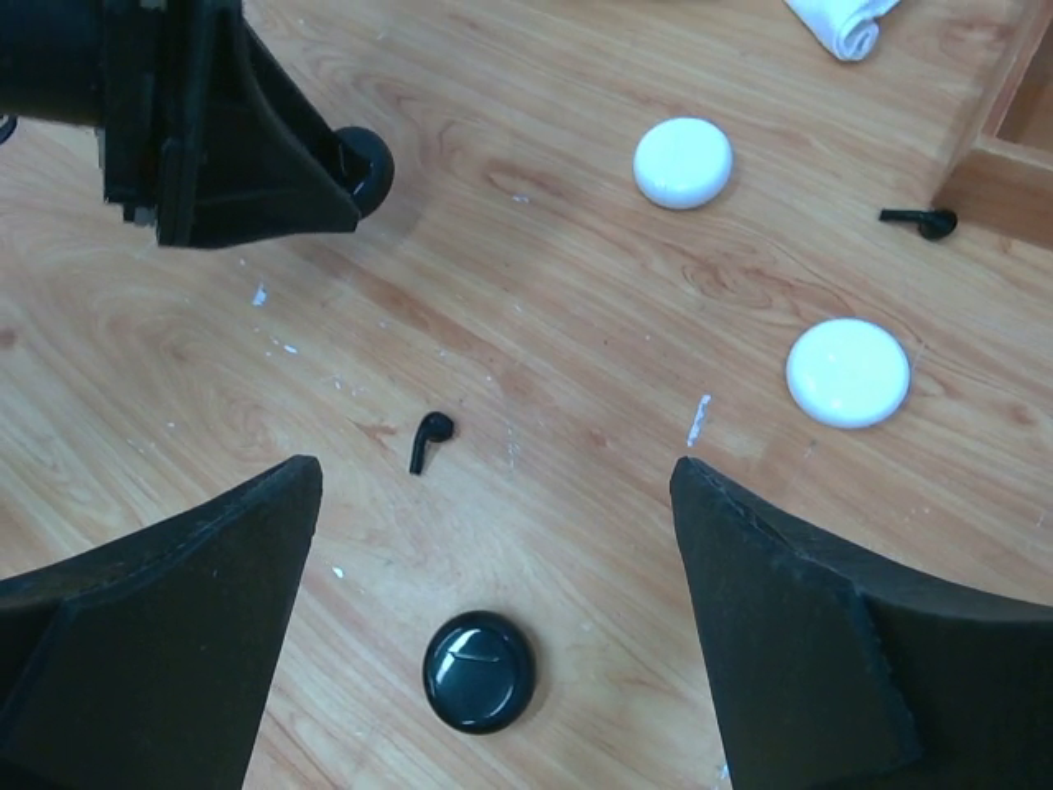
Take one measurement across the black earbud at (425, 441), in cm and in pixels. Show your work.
Actual size: about 2.7 cm
Opposite edges: (411, 459), (447, 416)
Size in pixels = sqrt((447 - 411)^2 + (459 - 416)^2) = 56 px
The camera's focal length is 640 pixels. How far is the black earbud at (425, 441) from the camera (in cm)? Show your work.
Distance = focal length * actual size / size in pixels = 640 * 2.7 / 56 = 30.9 cm
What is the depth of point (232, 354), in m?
0.360
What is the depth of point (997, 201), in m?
0.284
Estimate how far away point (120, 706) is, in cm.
7.6
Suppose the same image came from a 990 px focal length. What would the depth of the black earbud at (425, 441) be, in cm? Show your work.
Distance = focal length * actual size / size in pixels = 990 * 2.7 / 56 = 47.7 cm
